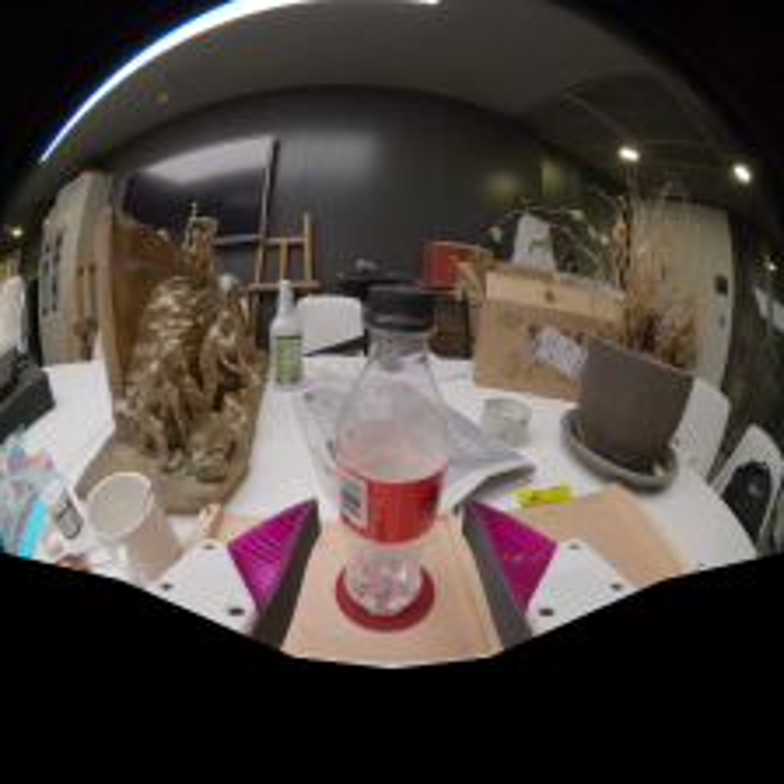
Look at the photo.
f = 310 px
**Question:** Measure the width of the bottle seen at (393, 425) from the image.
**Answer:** 5.3 cm

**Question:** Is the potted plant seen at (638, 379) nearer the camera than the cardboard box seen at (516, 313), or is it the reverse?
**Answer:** the potted plant

